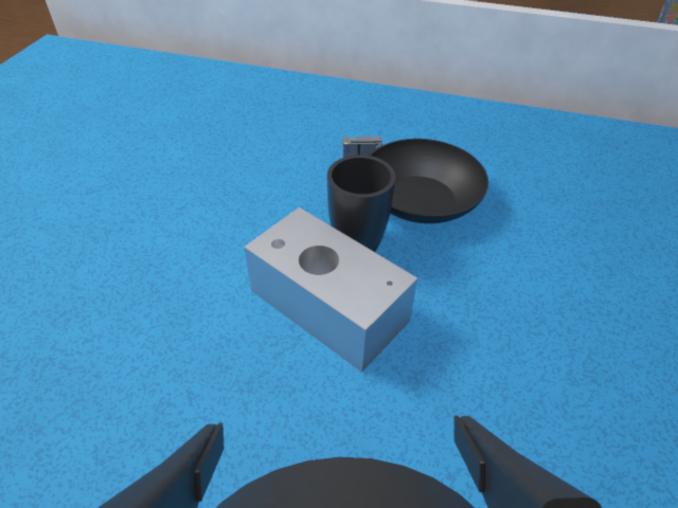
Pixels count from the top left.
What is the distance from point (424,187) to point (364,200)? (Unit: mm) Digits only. 187
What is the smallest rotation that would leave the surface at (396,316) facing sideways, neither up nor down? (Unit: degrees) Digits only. 0
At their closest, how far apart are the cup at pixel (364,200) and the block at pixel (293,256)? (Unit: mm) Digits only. 16
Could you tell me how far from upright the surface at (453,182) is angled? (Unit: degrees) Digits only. 56
